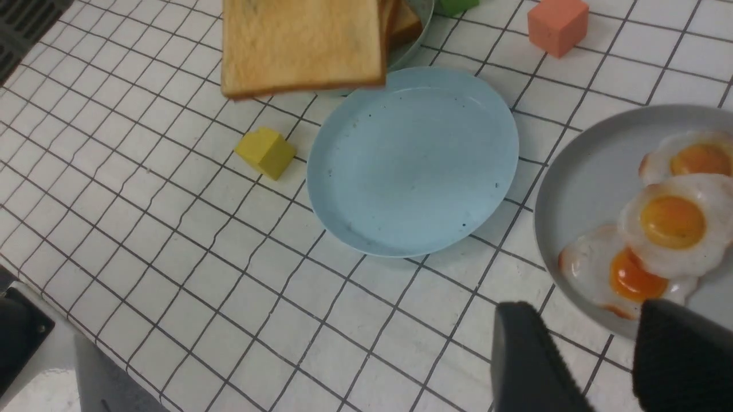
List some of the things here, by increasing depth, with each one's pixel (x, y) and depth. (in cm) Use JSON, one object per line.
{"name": "toast slice", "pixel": [270, 47], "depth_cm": 35.1}
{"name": "fried egg", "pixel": [676, 226], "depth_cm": 35.2}
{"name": "fried egg", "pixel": [599, 265], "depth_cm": 36.9}
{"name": "fried egg", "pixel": [695, 151], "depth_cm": 37.8}
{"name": "gray plate", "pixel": [587, 185], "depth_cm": 40.2}
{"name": "orange cube", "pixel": [555, 26], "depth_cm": 43.6}
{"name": "light blue plate", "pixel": [414, 165], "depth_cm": 46.1}
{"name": "yellow block", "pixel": [264, 149], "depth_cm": 48.2}
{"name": "toast slice", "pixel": [407, 27], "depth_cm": 51.0}

